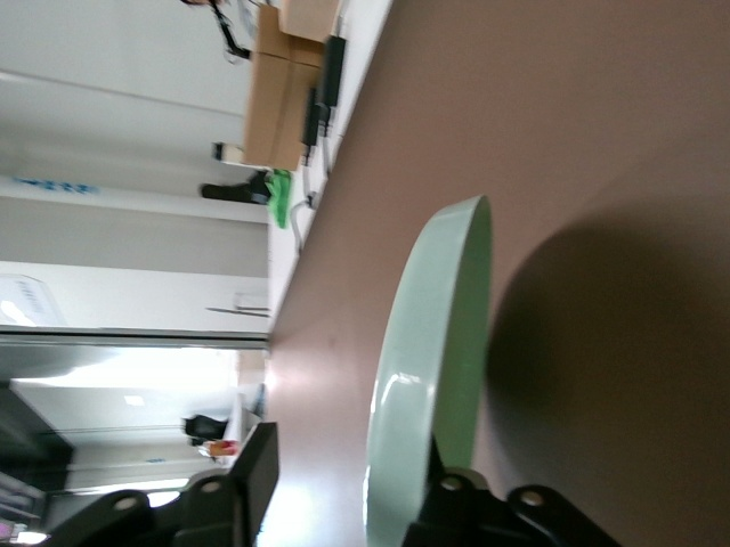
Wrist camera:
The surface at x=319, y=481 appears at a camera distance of 65 cm.
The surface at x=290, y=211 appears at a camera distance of 112 cm.
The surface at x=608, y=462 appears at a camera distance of 19 cm.
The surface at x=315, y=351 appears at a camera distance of 74 cm.
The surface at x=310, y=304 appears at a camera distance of 79 cm.
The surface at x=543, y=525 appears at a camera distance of 10 cm.
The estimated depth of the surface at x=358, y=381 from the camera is 51 cm.
